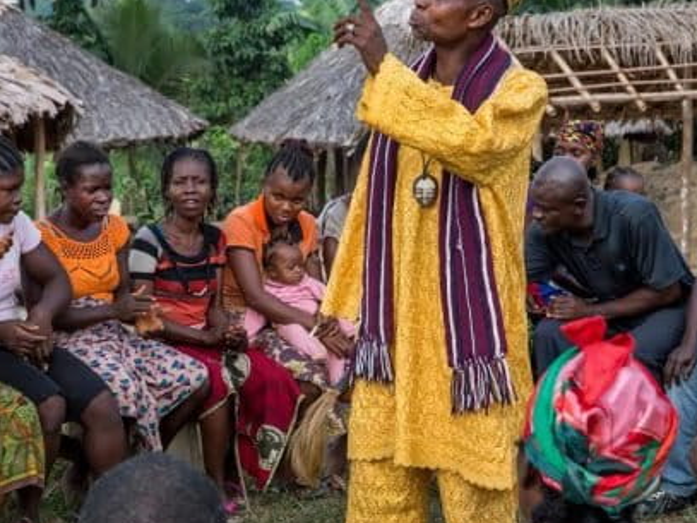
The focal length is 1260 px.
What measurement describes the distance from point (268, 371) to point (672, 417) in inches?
147

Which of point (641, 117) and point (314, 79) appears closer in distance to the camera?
point (641, 117)

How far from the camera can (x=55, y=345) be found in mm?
5288

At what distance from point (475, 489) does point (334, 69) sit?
1382 centimetres

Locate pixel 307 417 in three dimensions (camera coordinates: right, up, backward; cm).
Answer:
(-19, -74, -594)

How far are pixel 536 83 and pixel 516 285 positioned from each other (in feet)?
1.93

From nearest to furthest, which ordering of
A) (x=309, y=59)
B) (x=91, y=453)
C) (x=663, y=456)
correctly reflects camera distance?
(x=663, y=456), (x=91, y=453), (x=309, y=59)

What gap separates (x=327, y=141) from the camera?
52.9ft

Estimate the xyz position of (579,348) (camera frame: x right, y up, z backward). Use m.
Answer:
(0.44, -0.17, -2.42)

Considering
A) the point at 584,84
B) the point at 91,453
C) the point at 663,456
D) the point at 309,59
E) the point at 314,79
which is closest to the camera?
the point at 663,456

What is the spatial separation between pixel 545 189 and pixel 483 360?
6.42ft

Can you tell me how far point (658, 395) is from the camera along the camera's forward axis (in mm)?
2340

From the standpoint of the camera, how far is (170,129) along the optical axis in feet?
57.9

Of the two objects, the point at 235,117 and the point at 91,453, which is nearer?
the point at 91,453

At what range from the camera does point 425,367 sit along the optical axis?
3636 millimetres

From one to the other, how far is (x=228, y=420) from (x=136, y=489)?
397 centimetres

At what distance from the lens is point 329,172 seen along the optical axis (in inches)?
712

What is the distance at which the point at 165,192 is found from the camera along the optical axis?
582 centimetres

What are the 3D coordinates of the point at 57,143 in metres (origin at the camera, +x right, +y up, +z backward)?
(-2.44, 0.99, -10.57)

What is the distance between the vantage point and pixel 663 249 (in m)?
5.56

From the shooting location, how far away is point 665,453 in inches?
89.9

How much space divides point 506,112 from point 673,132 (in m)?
21.0

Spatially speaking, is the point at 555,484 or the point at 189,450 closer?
the point at 555,484
